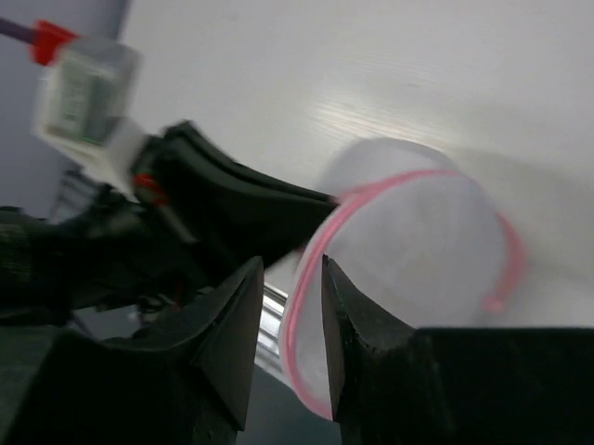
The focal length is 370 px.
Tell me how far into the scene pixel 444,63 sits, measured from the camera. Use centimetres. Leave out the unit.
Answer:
38.2
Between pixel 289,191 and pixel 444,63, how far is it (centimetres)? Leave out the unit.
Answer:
25.9
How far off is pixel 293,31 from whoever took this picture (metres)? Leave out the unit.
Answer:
0.458
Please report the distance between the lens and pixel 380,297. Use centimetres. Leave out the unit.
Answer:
24.8
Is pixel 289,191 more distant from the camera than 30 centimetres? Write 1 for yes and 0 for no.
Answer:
0
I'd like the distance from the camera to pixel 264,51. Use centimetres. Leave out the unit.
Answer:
47.7
